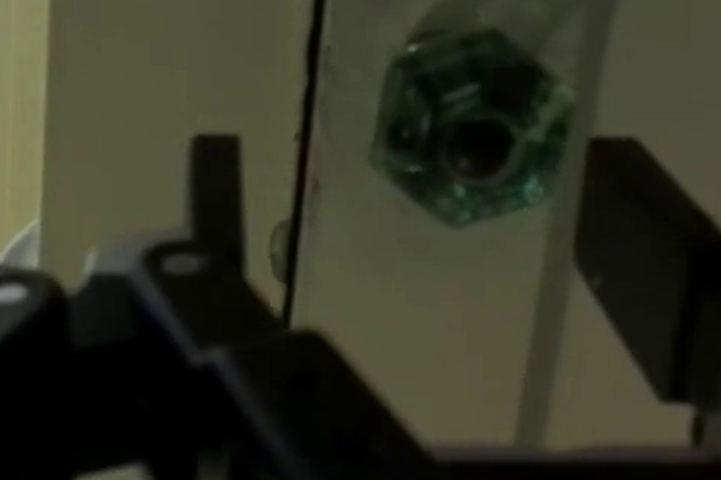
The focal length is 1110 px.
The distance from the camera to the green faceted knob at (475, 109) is 17 cm.
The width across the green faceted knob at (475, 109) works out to 3 cm.
